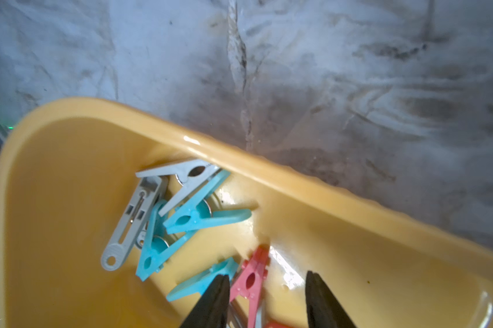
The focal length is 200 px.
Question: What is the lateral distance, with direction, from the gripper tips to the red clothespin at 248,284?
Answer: Looks like 1.3 cm to the left.

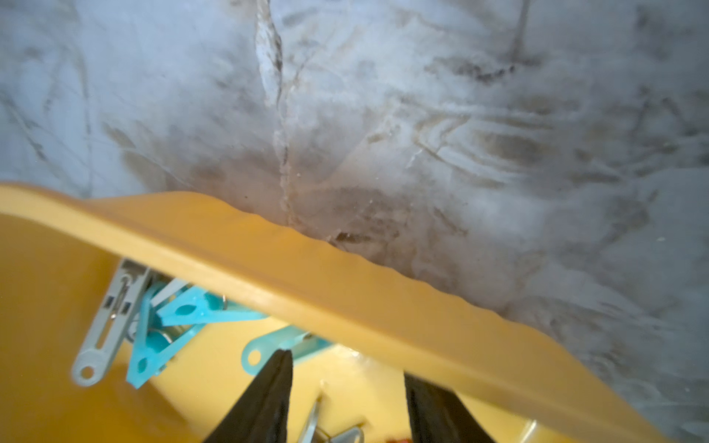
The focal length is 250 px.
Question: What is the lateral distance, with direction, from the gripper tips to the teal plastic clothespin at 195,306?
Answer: Looks like 7.3 cm to the left.

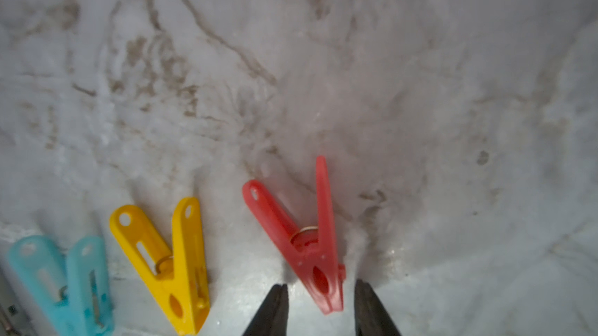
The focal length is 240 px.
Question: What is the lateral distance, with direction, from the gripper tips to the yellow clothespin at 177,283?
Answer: Looks like 5.7 cm to the left.

